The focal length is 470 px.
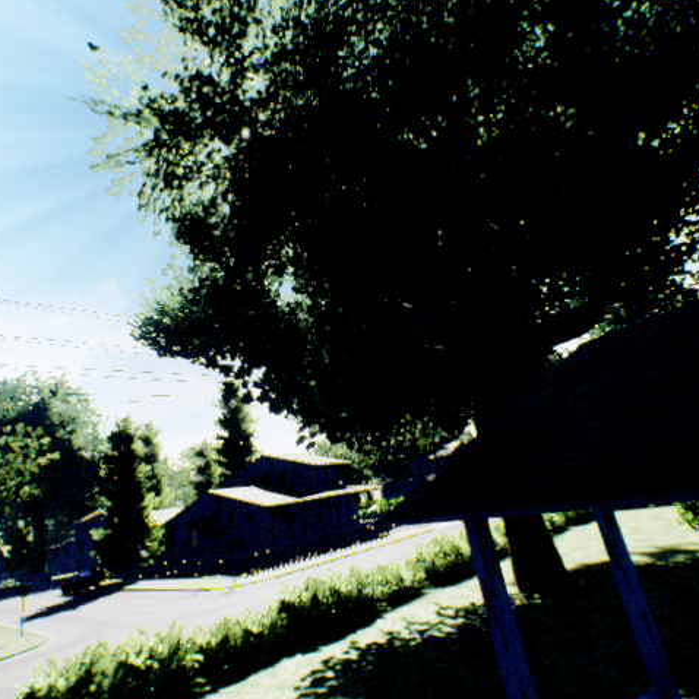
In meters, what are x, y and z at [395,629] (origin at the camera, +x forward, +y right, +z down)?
(14.53, 1.30, 8.30)

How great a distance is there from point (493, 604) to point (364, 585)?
525 inches

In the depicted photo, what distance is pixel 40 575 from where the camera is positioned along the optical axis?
65433 mm

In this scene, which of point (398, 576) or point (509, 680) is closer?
point (509, 680)

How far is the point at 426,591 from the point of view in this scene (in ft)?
62.0

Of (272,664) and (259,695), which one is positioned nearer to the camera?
(259,695)

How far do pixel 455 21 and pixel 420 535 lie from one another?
1419 inches

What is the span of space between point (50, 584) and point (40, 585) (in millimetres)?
2000

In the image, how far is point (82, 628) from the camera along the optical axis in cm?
2345

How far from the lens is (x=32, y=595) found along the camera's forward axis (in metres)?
46.2

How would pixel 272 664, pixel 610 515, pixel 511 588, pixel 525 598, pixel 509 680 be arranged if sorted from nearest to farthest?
pixel 509 680 < pixel 610 515 < pixel 272 664 < pixel 525 598 < pixel 511 588

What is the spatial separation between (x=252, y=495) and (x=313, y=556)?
10.6 meters

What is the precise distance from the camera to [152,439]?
76202 mm

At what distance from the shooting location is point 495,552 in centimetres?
514

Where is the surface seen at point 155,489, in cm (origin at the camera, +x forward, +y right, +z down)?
(7377, -3109, 2213)

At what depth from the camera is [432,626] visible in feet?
46.7

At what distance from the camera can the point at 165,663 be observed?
11.6m

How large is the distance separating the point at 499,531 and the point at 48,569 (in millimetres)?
79985

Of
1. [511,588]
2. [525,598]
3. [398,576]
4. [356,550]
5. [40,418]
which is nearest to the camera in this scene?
[525,598]

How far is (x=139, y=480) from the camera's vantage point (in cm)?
4815

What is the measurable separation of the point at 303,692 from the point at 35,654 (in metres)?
15.4

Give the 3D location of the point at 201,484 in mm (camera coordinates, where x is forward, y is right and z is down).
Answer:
(79158, -25477, 22842)

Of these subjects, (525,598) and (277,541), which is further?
(277,541)
